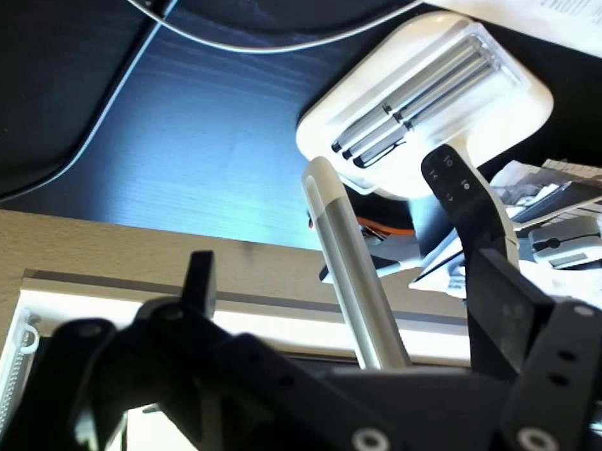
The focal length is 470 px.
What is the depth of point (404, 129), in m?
0.395
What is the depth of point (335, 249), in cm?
31.8
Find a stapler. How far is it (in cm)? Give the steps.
Position in the image: (568, 244)
Endpoints: (563, 221), (574, 265)
Span in pixels = √((574 − 563)² + (265 − 221)²) = 45 px
Physical span ≈ 4.6 cm
Depth = focal length × physical span ÷ span in pixels = 470 × 4.6 ÷ 45 = 48.0 cm
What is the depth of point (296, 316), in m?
0.685
